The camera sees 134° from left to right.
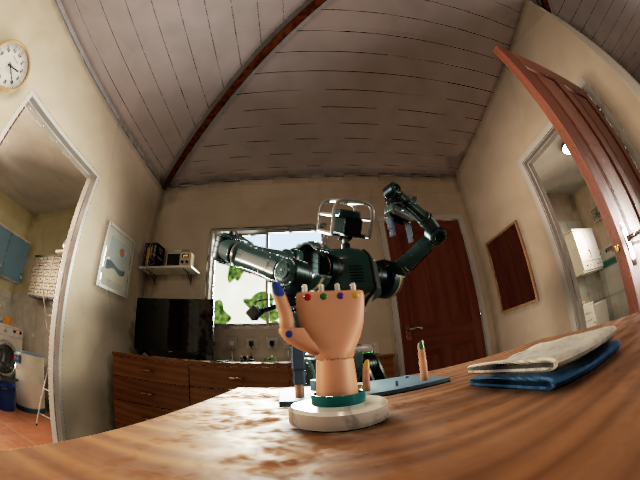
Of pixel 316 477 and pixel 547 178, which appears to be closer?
pixel 316 477

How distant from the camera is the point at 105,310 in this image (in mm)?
1555

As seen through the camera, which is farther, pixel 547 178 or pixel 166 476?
pixel 547 178

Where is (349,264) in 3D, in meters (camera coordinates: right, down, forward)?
(0.110, 0.091, 1.009)

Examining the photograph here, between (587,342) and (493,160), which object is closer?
(587,342)

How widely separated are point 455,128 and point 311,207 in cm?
163.0

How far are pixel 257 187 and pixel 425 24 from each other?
83.55 inches

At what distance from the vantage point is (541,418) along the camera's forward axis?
0.14m

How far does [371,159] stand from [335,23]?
4.566 feet

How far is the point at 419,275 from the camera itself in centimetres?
234.2

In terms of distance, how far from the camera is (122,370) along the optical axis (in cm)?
142.4

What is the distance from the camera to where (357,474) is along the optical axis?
0.453 ft

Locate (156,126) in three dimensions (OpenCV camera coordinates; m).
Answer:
(-1.416, -0.983, 1.928)

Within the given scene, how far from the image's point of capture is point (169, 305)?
1914 mm

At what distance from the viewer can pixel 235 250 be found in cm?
65.2

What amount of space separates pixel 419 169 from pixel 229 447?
2.96 meters

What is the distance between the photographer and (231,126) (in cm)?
215.5

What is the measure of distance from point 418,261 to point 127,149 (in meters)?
2.42

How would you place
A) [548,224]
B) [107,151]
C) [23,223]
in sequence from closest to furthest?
1. [548,224]
2. [107,151]
3. [23,223]

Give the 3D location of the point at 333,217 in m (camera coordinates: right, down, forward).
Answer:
(0.054, -0.090, 1.088)

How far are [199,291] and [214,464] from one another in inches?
89.86

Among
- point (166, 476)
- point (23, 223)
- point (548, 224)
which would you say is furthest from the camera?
point (23, 223)

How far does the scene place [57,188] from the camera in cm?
210.1
